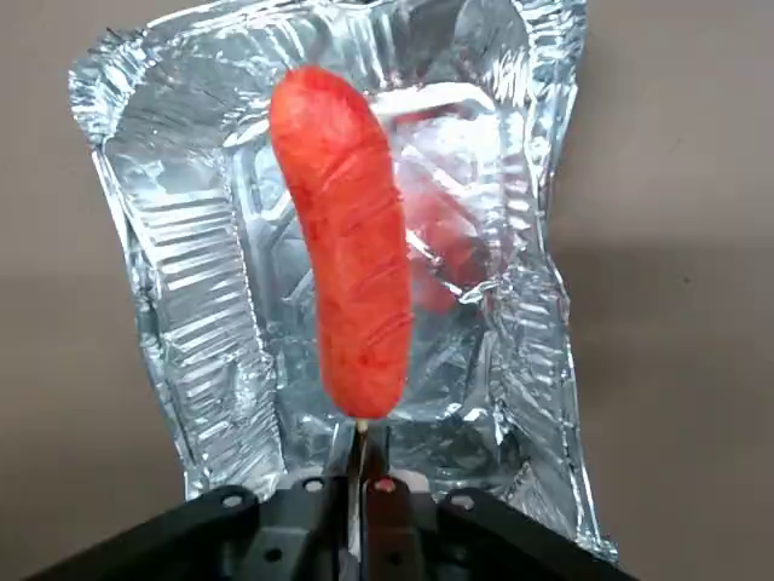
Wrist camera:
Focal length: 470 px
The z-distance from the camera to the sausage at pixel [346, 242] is 0.109 m.
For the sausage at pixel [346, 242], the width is 0.024 m.
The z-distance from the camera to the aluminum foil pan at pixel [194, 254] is 0.175 m.
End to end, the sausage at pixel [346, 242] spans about 0.087 m.
